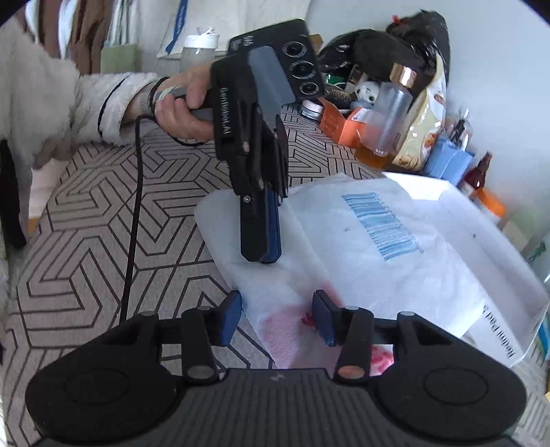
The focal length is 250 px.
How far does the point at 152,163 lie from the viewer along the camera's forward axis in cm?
27.5

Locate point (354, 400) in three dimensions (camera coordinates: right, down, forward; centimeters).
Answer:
(1.6, 3.4, 4.4)

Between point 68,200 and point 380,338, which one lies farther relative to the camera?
point 68,200

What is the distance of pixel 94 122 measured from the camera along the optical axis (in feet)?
0.831

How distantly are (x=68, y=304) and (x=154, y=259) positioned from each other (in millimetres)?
78

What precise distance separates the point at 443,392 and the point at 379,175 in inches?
15.41

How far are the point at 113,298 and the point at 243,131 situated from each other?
0.460 feet

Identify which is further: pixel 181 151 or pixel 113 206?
pixel 181 151

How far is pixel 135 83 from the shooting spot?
0.806 feet

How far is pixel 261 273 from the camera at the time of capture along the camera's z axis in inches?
6.60

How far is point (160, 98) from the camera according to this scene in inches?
8.87

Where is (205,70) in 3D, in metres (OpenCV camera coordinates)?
(-0.070, -0.166, 0.209)

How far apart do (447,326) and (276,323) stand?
124 mm

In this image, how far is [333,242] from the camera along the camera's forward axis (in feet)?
0.664

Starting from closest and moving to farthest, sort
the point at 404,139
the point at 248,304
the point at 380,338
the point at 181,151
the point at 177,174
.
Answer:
the point at 380,338
the point at 248,304
the point at 177,174
the point at 181,151
the point at 404,139

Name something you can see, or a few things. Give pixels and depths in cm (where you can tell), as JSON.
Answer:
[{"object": "black bag", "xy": [421, 46], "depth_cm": 35.5}, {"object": "white cardboard box", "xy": [498, 241]}]

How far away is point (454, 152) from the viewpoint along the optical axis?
1.043 feet

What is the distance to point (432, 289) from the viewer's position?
0.555ft
